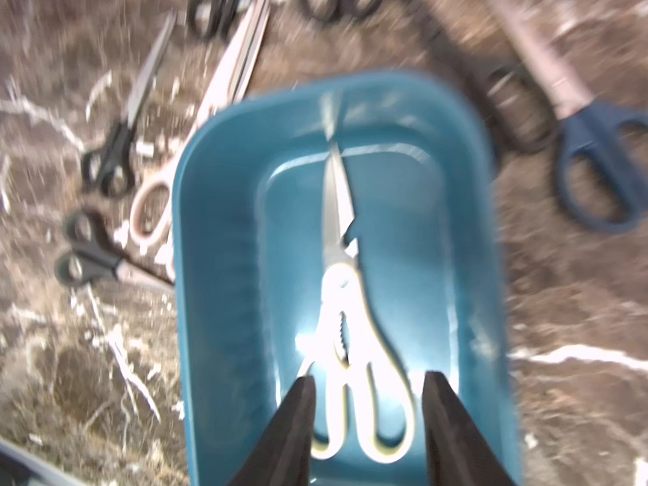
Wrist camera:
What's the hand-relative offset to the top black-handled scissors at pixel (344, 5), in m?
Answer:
left by 0.015 m; up by 0.122 m; forward by 0.186 m
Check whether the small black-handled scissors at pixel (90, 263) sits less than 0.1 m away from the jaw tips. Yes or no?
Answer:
no
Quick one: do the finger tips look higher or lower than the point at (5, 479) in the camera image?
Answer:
higher
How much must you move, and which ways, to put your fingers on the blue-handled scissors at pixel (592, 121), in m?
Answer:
right by 0.133 m; up by 0.060 m; forward by 0.119 m
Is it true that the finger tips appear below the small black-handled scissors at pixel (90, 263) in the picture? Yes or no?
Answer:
yes
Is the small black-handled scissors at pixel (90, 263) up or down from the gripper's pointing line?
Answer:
down
